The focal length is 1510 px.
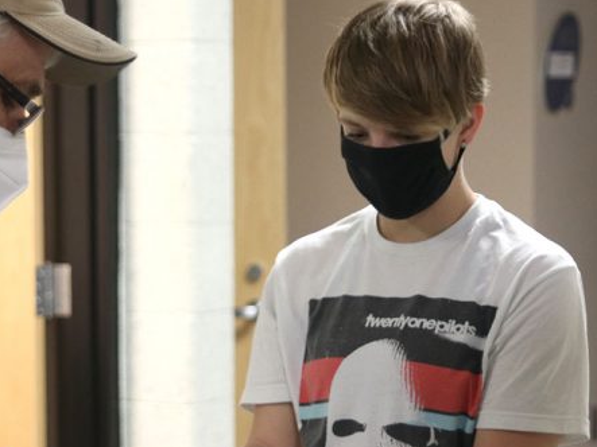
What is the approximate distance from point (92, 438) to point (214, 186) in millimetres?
646

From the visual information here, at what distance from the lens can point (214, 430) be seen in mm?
3489

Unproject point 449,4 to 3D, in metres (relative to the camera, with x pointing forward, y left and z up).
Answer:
(1.94, -0.19, 0.28)

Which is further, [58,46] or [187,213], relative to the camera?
[187,213]

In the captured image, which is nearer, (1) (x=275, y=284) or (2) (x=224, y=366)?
(1) (x=275, y=284)

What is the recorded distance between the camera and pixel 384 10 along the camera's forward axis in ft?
6.24

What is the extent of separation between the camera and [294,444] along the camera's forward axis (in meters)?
1.99

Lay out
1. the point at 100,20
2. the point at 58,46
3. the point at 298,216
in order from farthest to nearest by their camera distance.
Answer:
the point at 298,216, the point at 100,20, the point at 58,46

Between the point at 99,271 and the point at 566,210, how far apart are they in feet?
6.63

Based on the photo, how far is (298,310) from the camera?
77.3 inches

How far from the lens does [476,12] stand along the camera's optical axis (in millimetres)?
4786

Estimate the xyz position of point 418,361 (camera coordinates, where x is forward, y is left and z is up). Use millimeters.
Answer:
(1834, -145, -167)

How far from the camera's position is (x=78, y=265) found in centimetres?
346

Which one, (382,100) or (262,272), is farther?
(262,272)

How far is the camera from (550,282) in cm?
182

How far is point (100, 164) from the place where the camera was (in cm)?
344

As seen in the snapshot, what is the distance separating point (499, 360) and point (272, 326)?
1.08 feet

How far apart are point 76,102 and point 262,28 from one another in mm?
552

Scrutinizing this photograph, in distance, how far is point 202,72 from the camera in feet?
11.3

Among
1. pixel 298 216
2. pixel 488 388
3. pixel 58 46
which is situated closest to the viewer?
pixel 58 46

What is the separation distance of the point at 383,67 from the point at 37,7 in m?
0.54

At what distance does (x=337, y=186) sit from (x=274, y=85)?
1.09m

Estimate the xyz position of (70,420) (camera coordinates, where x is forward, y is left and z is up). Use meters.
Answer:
(3.47, 0.53, -0.46)
